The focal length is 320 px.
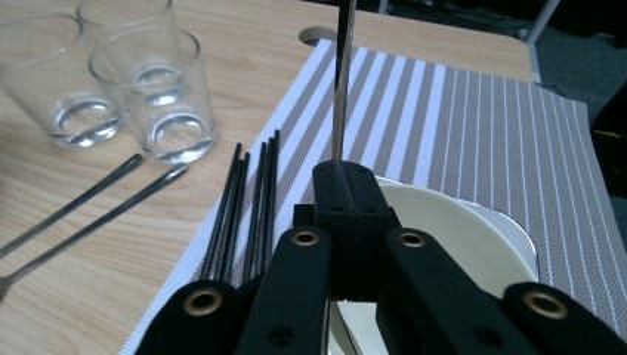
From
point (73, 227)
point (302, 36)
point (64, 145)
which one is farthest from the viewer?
point (302, 36)

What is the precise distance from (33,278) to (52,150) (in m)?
0.121

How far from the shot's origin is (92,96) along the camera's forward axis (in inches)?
10.10

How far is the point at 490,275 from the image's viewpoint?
16.3 centimetres

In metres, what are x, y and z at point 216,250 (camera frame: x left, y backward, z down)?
(0.066, -0.222, 0.051)

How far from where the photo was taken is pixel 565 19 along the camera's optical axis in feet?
5.496

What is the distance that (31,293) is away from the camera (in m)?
0.203

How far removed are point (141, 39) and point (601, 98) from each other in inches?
68.45

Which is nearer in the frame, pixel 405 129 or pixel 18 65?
pixel 18 65

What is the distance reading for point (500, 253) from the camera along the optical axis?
0.157 metres

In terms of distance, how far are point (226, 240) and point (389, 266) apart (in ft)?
0.570

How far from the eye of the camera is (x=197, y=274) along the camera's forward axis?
0.699 feet

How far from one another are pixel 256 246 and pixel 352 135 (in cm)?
13.5

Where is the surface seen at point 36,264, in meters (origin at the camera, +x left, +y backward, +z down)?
(0.186, -0.214, 0.058)

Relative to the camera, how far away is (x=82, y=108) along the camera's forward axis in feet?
0.841

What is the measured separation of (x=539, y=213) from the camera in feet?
0.807

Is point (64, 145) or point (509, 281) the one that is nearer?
point (509, 281)

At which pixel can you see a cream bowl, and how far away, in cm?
[444, 222], 17.5 cm
